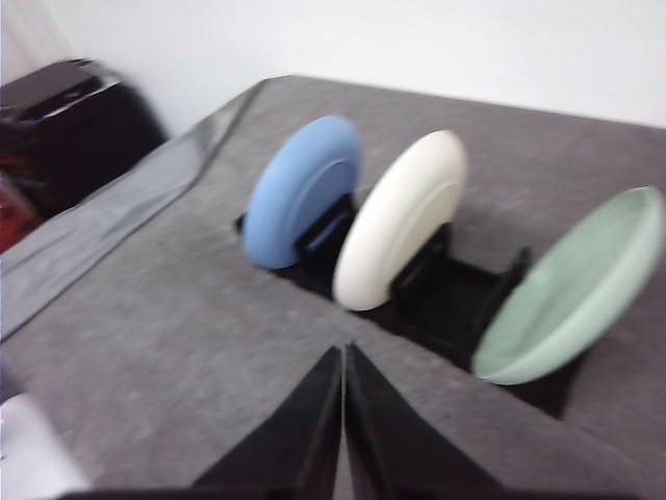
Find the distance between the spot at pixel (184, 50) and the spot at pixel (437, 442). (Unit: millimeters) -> Roughly 1484 millimeters.
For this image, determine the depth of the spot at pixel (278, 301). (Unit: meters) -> Roughly 0.583 meters.
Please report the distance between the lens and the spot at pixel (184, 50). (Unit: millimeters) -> Roughly 1354 millimeters.
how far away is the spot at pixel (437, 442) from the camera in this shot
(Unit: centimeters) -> Roughly 7.8 centimeters.
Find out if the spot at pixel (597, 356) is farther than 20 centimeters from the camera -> Yes.
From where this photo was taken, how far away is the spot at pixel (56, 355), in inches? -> Roughly 23.5 inches.
